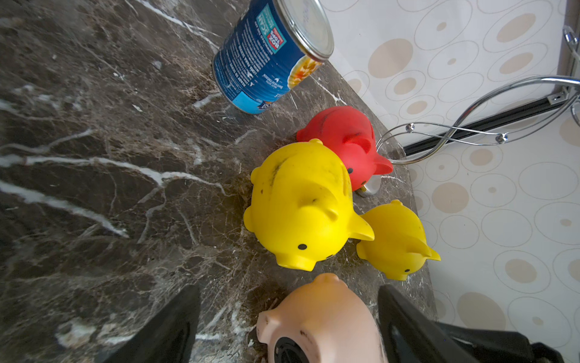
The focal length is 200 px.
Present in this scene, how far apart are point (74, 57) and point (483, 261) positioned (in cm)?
95.4

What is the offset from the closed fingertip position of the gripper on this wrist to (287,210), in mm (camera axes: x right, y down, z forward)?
(0, -28, 67)

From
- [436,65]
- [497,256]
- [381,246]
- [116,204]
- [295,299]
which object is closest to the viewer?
[116,204]

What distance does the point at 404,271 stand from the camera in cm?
31.8

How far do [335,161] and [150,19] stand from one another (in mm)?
221

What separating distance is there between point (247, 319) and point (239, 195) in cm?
11.5

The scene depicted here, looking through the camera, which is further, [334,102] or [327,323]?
[334,102]

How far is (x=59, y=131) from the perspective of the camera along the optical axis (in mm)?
135

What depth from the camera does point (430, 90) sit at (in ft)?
2.012

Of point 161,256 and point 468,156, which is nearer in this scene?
point 161,256

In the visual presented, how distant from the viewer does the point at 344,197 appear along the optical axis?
0.580 ft

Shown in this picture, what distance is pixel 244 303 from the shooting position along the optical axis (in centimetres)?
19.7

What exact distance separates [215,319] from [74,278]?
102 millimetres

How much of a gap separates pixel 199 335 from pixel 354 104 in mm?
540

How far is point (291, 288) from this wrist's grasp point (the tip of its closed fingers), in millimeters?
163

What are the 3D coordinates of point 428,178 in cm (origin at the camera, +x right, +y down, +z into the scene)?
(55.2, -1.2, 79.5)

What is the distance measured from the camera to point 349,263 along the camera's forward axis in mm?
343

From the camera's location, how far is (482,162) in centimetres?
69.1

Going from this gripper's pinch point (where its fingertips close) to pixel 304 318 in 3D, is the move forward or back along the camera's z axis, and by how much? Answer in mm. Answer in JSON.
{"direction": "forward", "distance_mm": 67}

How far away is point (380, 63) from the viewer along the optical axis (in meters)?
0.539

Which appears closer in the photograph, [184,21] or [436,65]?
[184,21]

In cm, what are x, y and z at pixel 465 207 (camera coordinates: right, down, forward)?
(60.7, 8.3, 69.1)

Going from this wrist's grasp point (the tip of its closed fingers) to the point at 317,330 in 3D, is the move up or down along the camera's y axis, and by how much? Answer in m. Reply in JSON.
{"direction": "down", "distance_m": 0.055}

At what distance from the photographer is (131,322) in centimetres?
13.8

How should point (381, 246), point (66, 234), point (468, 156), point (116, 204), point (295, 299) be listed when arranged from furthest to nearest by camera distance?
point (468, 156) > point (381, 246) > point (295, 299) > point (116, 204) > point (66, 234)

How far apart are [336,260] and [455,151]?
737 millimetres

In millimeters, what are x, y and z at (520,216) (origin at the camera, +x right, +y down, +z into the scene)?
(688, 98, 597)
